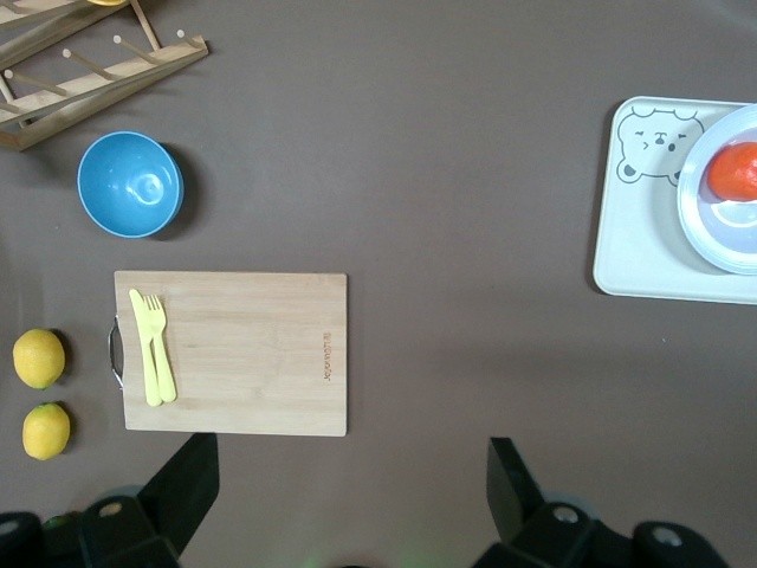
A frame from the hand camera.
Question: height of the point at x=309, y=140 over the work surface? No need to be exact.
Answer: Its height is 0 centimeters.

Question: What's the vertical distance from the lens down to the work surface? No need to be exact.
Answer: The camera is at 64 centimeters.

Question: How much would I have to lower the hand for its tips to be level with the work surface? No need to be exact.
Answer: I'd estimate 49 centimeters.

